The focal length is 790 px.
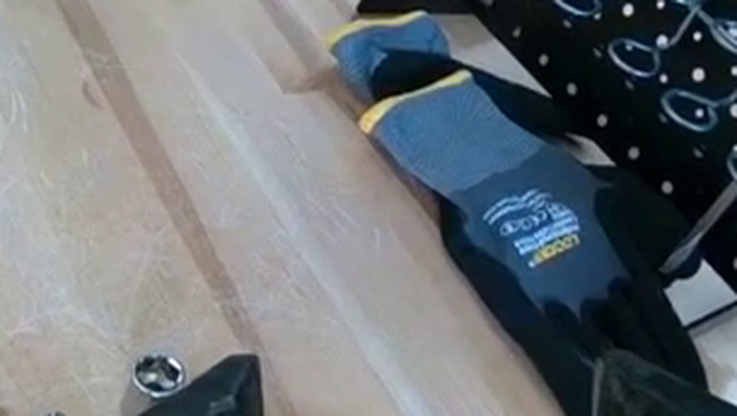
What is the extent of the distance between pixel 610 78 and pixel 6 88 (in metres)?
0.28

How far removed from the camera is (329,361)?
283mm

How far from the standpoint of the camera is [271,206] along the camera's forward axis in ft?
1.08

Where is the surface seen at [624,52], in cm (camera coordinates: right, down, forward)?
(12.6, -7.7, 39.4)

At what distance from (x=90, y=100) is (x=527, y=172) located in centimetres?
20.0

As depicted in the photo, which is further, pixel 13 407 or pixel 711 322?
pixel 711 322

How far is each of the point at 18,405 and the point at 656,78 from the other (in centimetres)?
31.2

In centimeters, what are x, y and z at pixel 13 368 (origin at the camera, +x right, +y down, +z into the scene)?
(-10.9, 4.9, 23.6)

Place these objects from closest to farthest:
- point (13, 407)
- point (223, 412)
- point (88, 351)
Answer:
point (223, 412)
point (13, 407)
point (88, 351)

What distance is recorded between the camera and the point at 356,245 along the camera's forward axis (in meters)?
0.33

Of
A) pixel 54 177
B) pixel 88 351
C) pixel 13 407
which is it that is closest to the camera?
pixel 13 407

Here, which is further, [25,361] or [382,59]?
[382,59]

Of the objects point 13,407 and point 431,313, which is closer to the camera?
point 13,407

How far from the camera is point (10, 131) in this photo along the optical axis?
11.97 inches

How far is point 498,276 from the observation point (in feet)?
1.09

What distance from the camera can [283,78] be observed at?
0.40 meters

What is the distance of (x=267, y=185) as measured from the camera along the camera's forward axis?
0.34 meters

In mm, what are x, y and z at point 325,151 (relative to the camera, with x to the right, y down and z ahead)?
(-20, -26, 368)

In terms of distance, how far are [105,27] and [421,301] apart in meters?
0.20

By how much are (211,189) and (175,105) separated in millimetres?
52

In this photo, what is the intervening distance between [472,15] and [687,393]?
425 mm

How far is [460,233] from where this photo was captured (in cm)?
34.6

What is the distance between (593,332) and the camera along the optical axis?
1.066 feet
